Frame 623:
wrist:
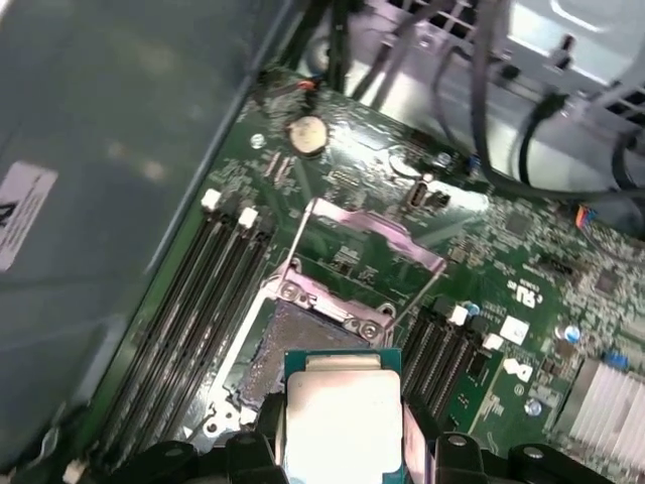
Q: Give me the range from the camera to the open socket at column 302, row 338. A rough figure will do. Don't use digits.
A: twenty-one centimetres
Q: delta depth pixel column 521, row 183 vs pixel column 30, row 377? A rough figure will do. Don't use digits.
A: six centimetres
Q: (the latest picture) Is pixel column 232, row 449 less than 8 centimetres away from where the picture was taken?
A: no
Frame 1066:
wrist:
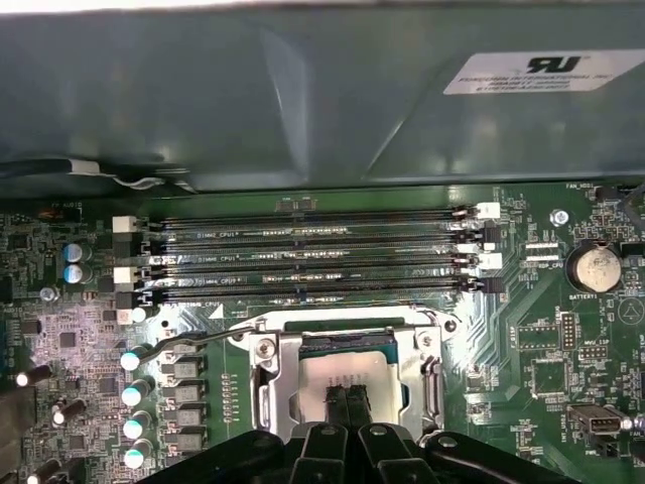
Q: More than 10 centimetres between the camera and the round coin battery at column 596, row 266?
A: yes
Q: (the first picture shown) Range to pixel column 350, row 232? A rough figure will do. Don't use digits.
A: twenty-one centimetres
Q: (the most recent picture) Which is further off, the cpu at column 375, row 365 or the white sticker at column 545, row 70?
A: the cpu
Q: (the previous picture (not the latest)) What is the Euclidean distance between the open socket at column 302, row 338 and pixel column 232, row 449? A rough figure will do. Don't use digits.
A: eleven centimetres
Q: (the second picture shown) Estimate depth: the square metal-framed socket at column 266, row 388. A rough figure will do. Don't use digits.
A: seventeen centimetres
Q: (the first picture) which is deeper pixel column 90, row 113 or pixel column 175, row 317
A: pixel column 175, row 317
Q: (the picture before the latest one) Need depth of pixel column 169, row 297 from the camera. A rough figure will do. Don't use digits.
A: twenty-one centimetres
